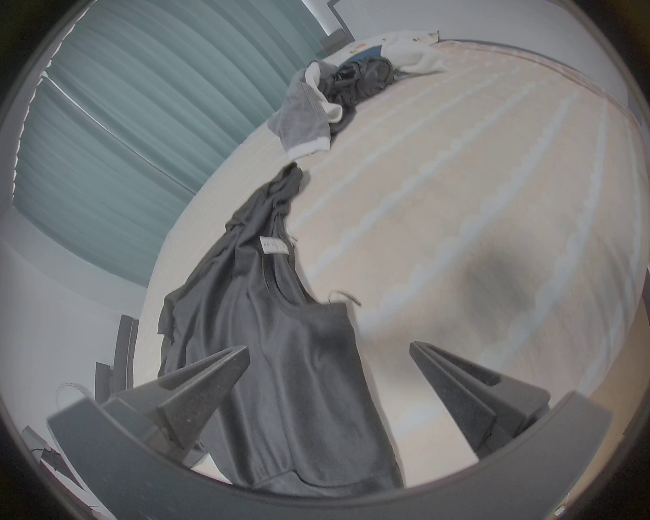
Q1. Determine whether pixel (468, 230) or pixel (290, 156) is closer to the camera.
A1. Pixel (468, 230).

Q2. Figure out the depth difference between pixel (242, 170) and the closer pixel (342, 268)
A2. 0.358 m.

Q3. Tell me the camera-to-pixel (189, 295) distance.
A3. 0.320 m.

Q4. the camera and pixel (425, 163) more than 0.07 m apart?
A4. Yes.

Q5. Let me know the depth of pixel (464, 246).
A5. 0.111 m.

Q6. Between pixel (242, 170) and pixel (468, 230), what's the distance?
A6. 0.625 m.

